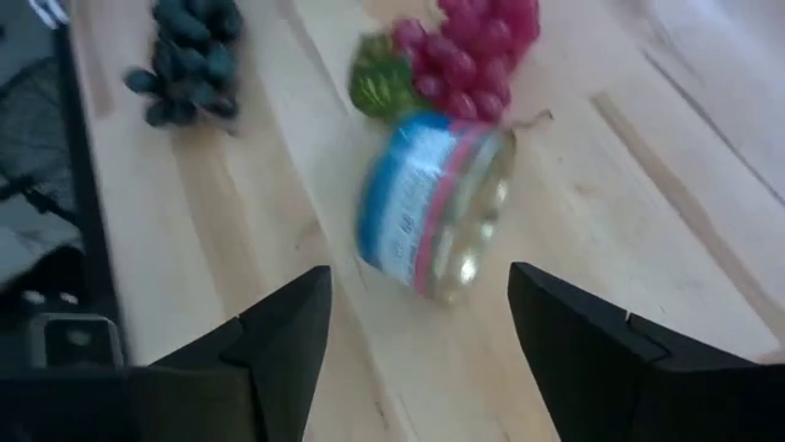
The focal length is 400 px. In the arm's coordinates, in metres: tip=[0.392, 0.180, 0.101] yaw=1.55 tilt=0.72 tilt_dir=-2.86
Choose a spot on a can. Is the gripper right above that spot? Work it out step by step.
Can: pixel (432, 221)
Spot straight below the gripper: (464, 316)
Error right in the image ≈ -0.004 m
Error up in the image ≈ 0.029 m
Image right, in the arm's axes = (cos(yaw), sin(yaw)) = (cos(1.55), sin(1.55)) = (0.021, 1.000)
Image up, in the arm's axes = (-sin(yaw), cos(yaw)) = (-1.000, 0.021)
Move = error right * image right + error up * image up = -0.004 * (0.021, 1.000) + 0.029 * (-1.000, 0.021) = (-0.029, -0.003) m
Goal = tip + move = (0.392, 0.180) + (-0.029, -0.003) = (0.363, 0.177) m
Distance to move = sqrt((-0.029)^2 + (-0.003)^2) = 0.029 m
Lined up (within 0.02 m)? 0.029 >= 0.02, so no
